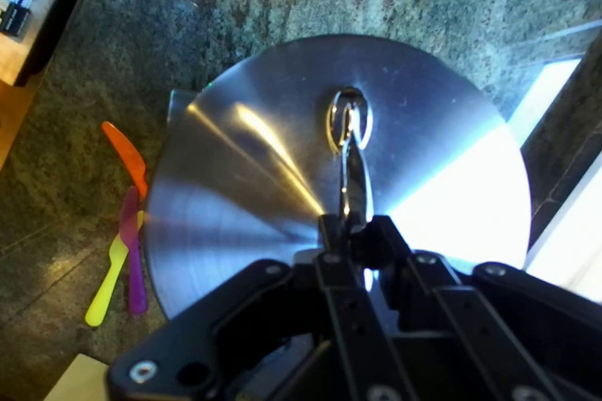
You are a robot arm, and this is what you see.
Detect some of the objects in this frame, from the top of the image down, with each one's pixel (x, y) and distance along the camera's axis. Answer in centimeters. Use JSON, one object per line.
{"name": "orange plastic knife", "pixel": [136, 166], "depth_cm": 50.9}
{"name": "purple plastic knife", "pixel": [128, 230], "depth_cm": 52.5}
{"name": "yellow plastic knife", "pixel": [96, 313], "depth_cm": 54.7}

